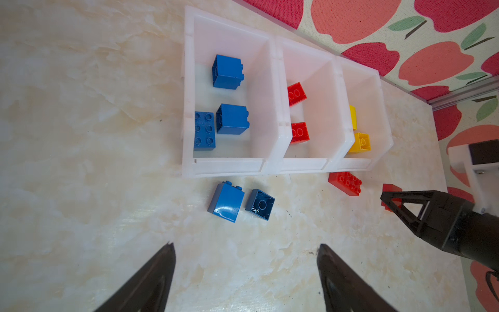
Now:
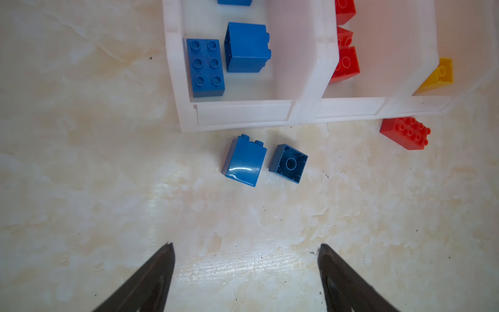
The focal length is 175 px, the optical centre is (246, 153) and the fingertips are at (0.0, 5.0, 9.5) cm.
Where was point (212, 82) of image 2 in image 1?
[206, 142]
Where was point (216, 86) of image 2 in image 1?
[209, 145]
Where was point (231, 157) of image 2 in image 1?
[217, 199]
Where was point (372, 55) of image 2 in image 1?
[317, 128]
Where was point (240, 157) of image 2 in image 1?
[224, 198]
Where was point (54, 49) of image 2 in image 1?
[86, 110]
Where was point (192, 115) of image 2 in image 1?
[192, 166]
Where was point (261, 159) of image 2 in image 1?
[240, 200]
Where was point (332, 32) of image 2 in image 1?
[287, 119]
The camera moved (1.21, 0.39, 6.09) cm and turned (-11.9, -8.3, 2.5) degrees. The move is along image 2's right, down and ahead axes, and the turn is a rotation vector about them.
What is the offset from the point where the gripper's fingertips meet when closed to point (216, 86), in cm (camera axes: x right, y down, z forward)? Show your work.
Match in image 1: (209, 145)
Lens distortion: small, but non-square pixels can throw off triangulation
Estimated depth ≈ 17.2 cm
Right of the camera ≈ -2.9 cm
Down from the camera ≈ -6.1 cm
Offset = (right, down, depth) - fingertips = (-2.9, -6.1, 17.2) - (0.0, 5.0, 9.5) = (-2.9, -11.1, 7.7) cm
Would the fingertips close on that exact spot? no
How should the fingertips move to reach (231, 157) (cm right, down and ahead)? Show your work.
Match in image 1: (217, 199)
Lens distortion: small
With the camera's turn undone = (217, 199) rotated by (11.9, 8.3, -2.5) degrees = (244, 162)
Disparity in x = 244 - 231 = 13 px
Pixels from centre = 244 - 246 = -2 px
Depth = (focal length * move right - pixels from centre * move ahead) / disparity = (175 * 1.21 - (-2) * 6.09) / 13 = (211.75 - (-12.18)) / 13 = 223.93 / 13 = 17.2 cm
Right of the camera = (x - centre x) * depth / focal length = (231 - 246) * 17.2 / 175 = -1.5 cm
Down from the camera = (y - centre y) * depth / focal length = (157 - 153) * 17.2 / 175 = 0.4 cm
Offset = (right, down, depth) - fingertips = (-1.5, 0.4, 17.2) - (0.0, 5.0, 9.5) = (-1.5, -4.6, 7.7) cm
Would the fingertips close on that exact spot? no
